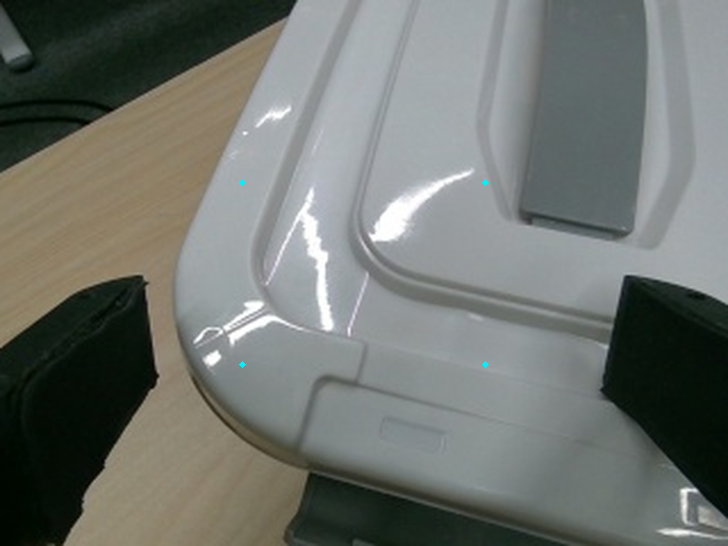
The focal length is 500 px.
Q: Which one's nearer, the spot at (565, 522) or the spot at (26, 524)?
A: The spot at (26, 524).
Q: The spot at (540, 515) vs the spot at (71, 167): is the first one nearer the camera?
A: Yes.
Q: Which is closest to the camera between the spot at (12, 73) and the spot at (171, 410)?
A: The spot at (171, 410).
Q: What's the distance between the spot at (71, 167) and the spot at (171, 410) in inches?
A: 6.8 inches.
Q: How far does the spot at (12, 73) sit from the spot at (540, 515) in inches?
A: 66.0 inches.
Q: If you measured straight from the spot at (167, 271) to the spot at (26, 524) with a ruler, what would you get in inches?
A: 8.3 inches.
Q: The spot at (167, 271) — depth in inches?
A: 10.1 inches.
